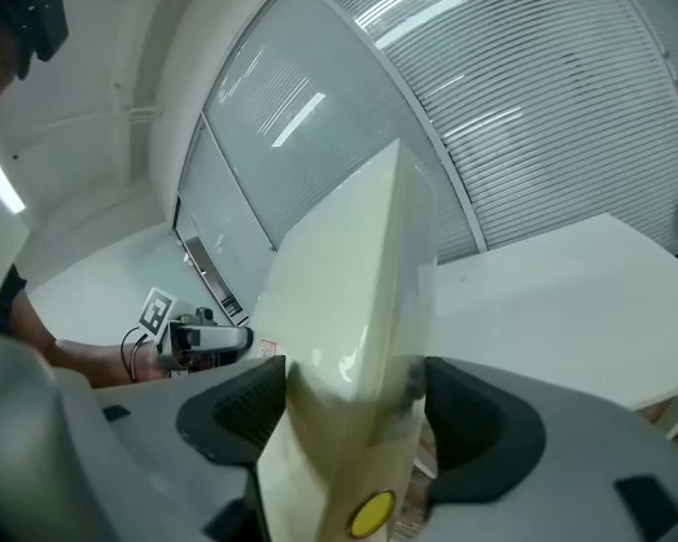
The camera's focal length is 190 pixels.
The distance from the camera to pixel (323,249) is 141 mm.
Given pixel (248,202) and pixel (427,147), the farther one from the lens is pixel (248,202).
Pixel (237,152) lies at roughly 1009 mm from the camera.
